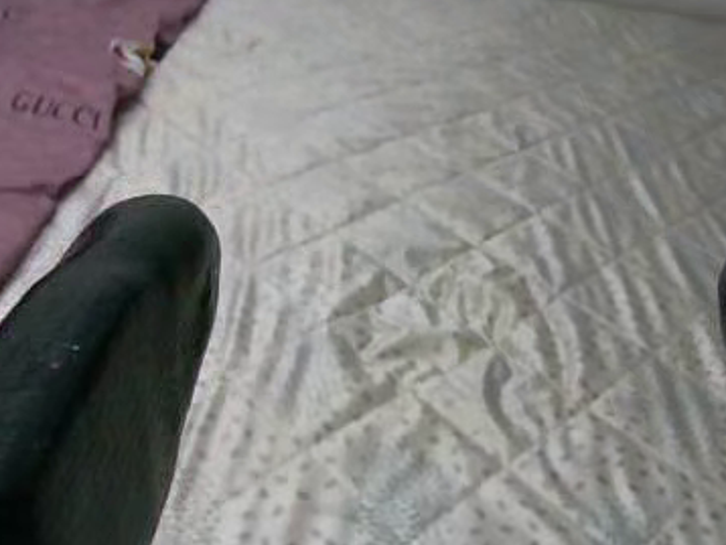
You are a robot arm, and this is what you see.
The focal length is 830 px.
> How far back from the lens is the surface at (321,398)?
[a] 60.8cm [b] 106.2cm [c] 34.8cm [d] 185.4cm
[a]
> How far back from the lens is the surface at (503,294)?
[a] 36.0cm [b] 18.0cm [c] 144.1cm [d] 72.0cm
[d]
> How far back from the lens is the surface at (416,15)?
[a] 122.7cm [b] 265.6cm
[a]
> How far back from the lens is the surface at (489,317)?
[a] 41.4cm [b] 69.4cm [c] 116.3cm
[b]
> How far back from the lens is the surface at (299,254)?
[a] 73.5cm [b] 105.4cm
[a]
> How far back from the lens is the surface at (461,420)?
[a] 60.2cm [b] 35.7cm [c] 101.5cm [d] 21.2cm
[a]
